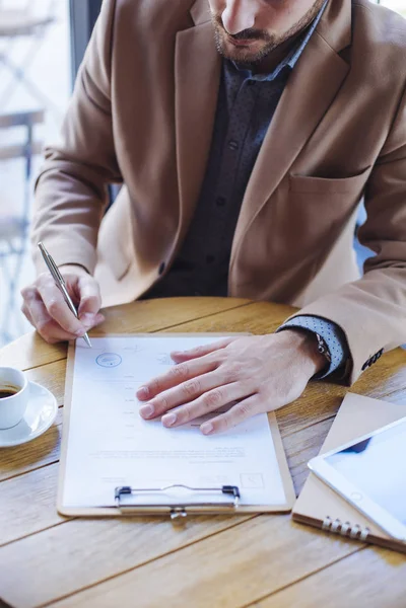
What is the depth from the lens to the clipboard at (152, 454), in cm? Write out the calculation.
Edges: (59, 460), (287, 462)
Real size parallel to the image plane: about 30.6 cm
Apparent size = sqrt((287 - 59)^2 + (462 - 460)^2) = 228 px
Focal length: about 710 px
Depth = focal length * real size / apparent size = 710 * 30.6 / 228 = 95.3 cm
